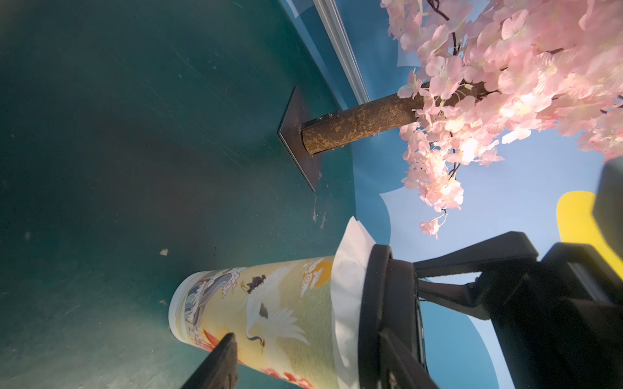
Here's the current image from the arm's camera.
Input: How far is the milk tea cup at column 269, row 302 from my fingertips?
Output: 41 mm.
